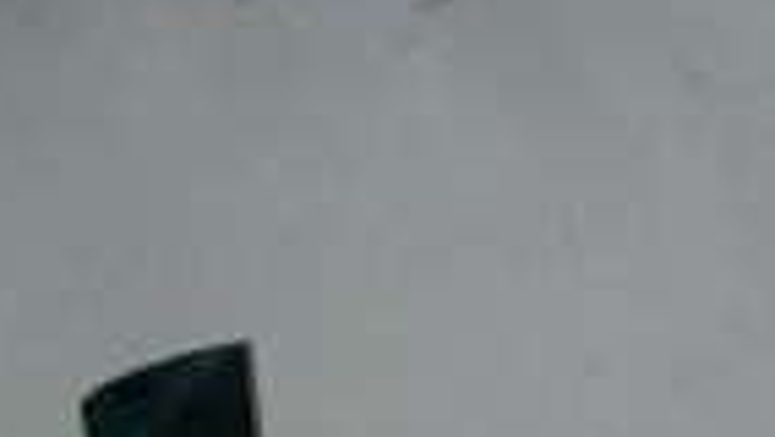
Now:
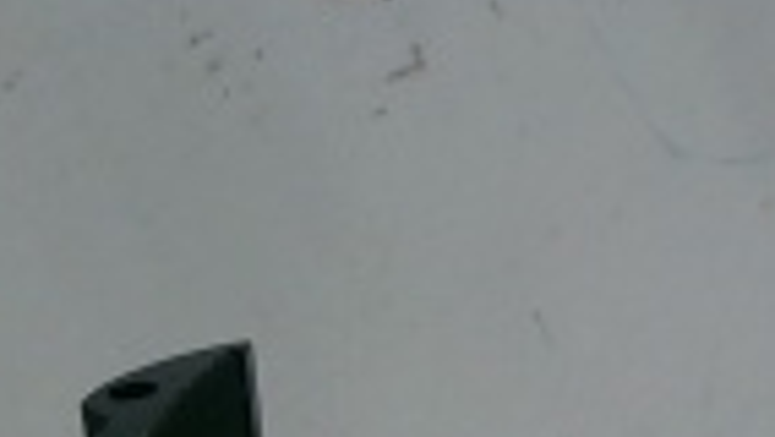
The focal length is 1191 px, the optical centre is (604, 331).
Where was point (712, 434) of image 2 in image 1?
[737, 355]
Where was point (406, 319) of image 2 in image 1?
[438, 247]
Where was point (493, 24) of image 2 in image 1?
out of view
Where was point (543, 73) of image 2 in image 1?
[569, 3]
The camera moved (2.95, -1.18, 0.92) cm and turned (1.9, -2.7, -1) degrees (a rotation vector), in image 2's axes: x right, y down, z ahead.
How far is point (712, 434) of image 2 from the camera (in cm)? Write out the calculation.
Same point in image 1: (737, 355)
Lens distortion: small
Corrected for the turn = (737, 355) rotated by (-1.9, 2.7, 1) degrees = (794, 398)
Parallax in x = 794 - 712 = 82 px
Pixels from centre = 794 - 604 = 190 px
Depth = (focal length * move right - pixels from centre * move ahead) / parallax = (1191 * 2.95 - 190 * 0.92) / 82 = (3513.45 - 174.8) / 82 = 3338.65 / 82 = 40.7 cm
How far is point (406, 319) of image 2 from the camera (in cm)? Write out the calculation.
Same point in image 1: (438, 247)
Lens distortion: small
Corrected for the turn = (438, 247) rotated by (-1.9, 2.7, 1) degrees = (496, 285)
Parallax in x = 496 - 406 = 90 px
Pixels from centre = 496 - 604 = -108 px
Depth = (focal length * move right - pixels from centre * move ahead) / parallax = (1191 * 2.95 - (-108) * 0.92) / 90 = (3513.45 - (-99.36)) / 90 = 3612.81 / 90 = 40.1 cm
